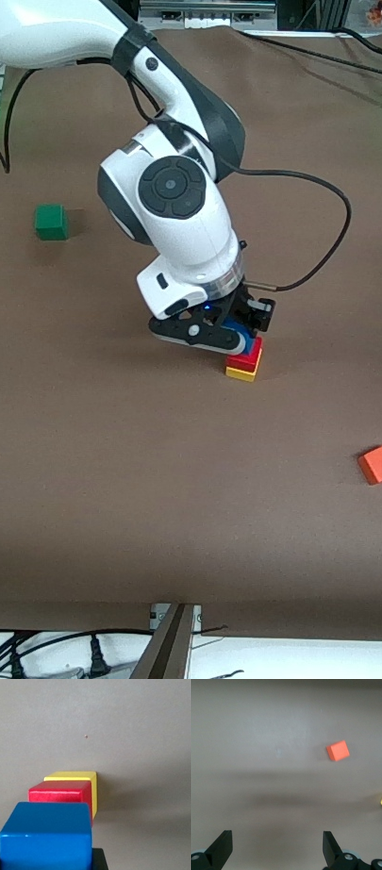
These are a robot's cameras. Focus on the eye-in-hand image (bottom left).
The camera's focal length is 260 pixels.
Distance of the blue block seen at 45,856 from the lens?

about 13.2cm

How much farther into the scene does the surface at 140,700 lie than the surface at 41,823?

about 15.3cm

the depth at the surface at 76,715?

about 30.6cm

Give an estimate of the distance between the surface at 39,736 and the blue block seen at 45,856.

about 20.9cm

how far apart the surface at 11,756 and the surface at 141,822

about 17.8cm

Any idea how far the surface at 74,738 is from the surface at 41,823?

about 18.3cm

